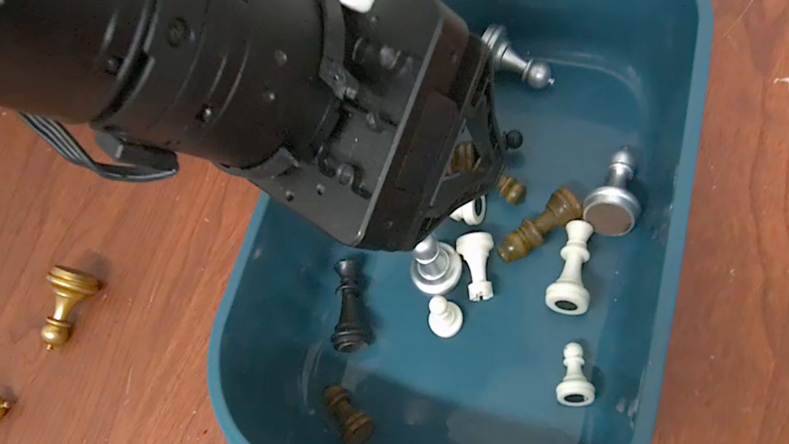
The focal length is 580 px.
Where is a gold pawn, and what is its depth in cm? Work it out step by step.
Location: (77, 286)
Endpoints: (40, 333), (80, 271)
Span in pixels = √((80 − 40)² + (333 − 271)²) = 74 px
Actual span ≈ 3.9 cm
Depth = focal length × actual span ÷ span in pixels = 580 × 3.9 ÷ 74 = 30.6 cm
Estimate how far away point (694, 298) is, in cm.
25.5
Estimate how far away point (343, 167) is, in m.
0.162
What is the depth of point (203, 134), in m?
0.142
